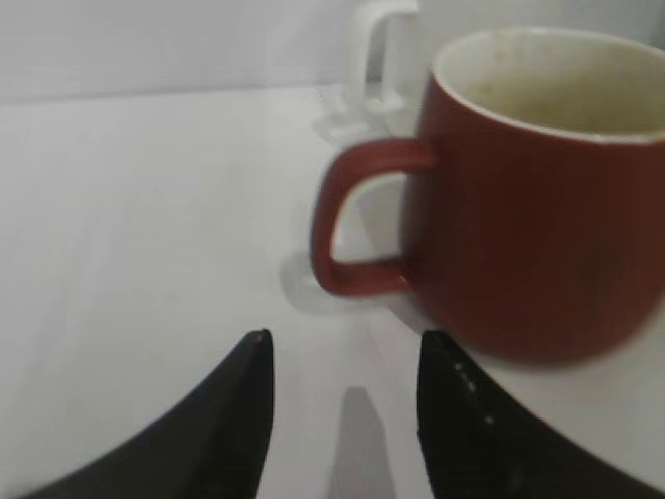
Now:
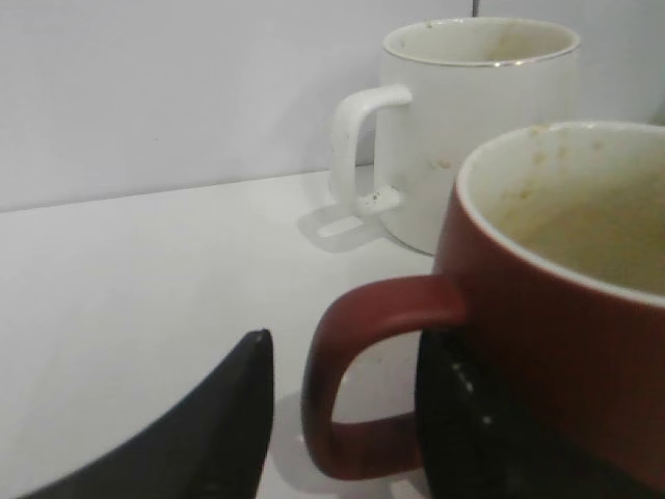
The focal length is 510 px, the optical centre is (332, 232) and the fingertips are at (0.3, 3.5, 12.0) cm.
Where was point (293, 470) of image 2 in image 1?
[302, 300]
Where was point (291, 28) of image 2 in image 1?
out of view
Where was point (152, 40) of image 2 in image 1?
out of view
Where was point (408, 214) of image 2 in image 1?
[409, 117]
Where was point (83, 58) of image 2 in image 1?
out of view
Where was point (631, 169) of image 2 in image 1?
[575, 69]
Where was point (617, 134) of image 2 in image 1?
[561, 40]
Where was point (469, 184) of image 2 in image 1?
[443, 69]
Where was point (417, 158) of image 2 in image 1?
[420, 64]
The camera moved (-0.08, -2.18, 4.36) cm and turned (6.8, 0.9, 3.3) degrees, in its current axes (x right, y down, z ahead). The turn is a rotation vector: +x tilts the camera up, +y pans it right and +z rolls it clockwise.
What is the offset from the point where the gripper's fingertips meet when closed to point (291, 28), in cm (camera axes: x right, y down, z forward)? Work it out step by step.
Same point in image 1: out of view, so can't triangulate
Estimated depth: about 26.6 cm
Right of the camera = (x - centre x) * depth / focal length = (291 - 332) * 26.6 / 510 = -2.1 cm
Down from the camera = (y - centre y) * depth / focal length = (28 - 232) * 26.6 / 510 = -10.6 cm
From the fingertips = (right, down, depth) - fingertips = (-2.1, -10.6, 26.6) - (0.3, 3.5, 12.0) = (-2.4, -14.1, 14.6) cm
Would closing now pinch that exact spot? no
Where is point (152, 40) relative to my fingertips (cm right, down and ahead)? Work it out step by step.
Same point in image 1: out of view, so can't triangulate
Estimated depth: about 25.7 cm
Right of the camera = (x - centre x) * depth / focal length = (152 - 332) * 25.7 / 510 = -9.1 cm
Down from the camera = (y - centre y) * depth / focal length = (40 - 232) * 25.7 / 510 = -9.7 cm
From the fingertips = (right, down, depth) - fingertips = (-9.1, -9.7, 25.7) - (0.3, 3.5, 12.0) = (-9.4, -13.2, 13.7) cm
Would closing now pinch that exact spot? no
